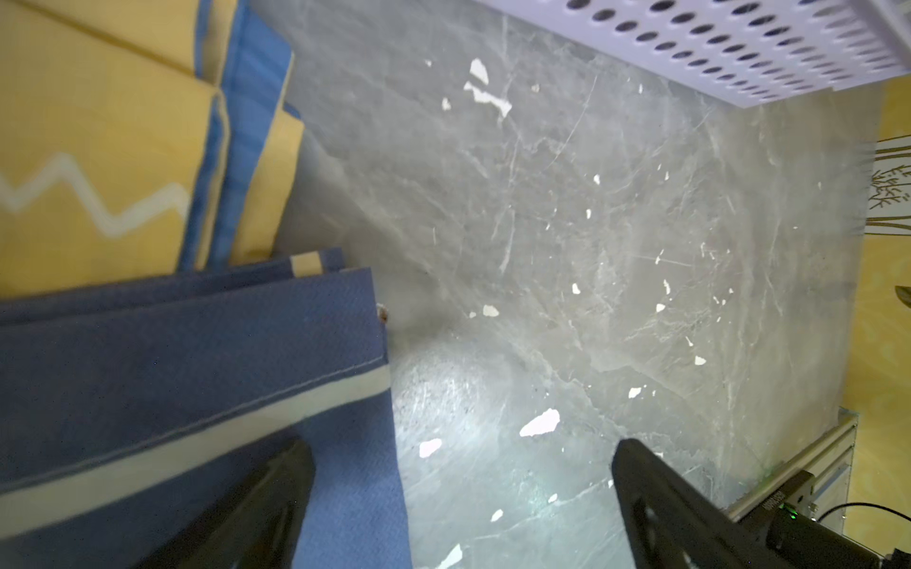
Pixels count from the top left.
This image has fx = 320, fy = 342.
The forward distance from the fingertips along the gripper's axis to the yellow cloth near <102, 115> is 1.2 cm.
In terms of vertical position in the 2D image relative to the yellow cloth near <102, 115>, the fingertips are further down.
